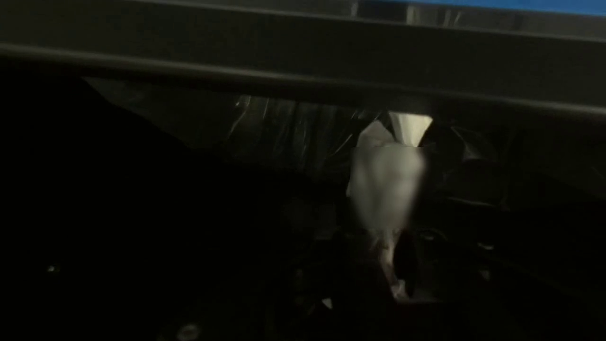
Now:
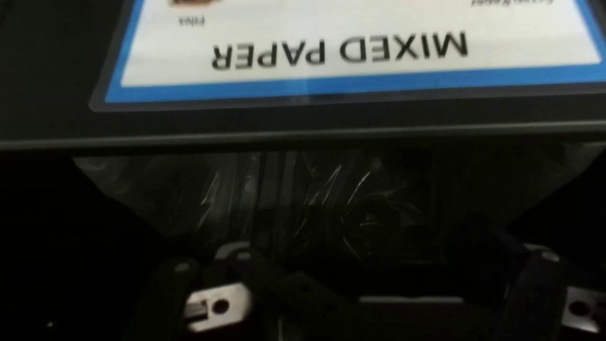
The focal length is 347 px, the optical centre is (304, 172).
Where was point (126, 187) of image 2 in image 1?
[139, 95]
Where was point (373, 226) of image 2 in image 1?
[430, 154]
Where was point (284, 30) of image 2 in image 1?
out of view
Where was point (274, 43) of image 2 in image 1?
out of view
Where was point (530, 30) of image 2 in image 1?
out of view
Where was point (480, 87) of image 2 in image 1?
out of view
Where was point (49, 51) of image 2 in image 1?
out of view
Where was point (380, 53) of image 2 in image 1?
out of view
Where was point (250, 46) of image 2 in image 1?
out of view
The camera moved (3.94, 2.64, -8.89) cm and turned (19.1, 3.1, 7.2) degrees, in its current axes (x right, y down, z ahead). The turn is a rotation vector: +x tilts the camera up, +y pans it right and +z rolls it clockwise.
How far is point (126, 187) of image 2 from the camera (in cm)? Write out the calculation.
Same point in image 1: (139, 95)
Lens distortion: small
Without the rotation = (139, 95) rotated by (-19.1, -3.1, -7.2) degrees = (115, 234)
Parallax in y = 234 - 187 = 47 px
Pixels from centre = 234 - 172 = 62 px
Depth = (focal length * move down - pixels from centre * move ahead) / parallax = (347 * 2.64 - 62 * (-8.89)) / 47 = (916.08 - (-551.18)) / 47 = 1467.26 / 47 = 31.2 cm
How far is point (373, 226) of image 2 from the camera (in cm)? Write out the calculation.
Same point in image 1: (430, 154)
Lens distortion: small
Without the rotation = (430, 154) rotated by (-19.1, -3.1, -7.2) degrees = (417, 256)
Parallax in x = 417 - 373 = 44 px
Pixels from centre = 417 - 304 = 113 px
Depth = (focal length * move right - pixels from centre * move ahead) / parallax = (347 * 3.94 - 113 * (-8.89)) / 44 = (1367.18 - (-1004.57)) / 44 = 2371.75 / 44 = 53.9 cm
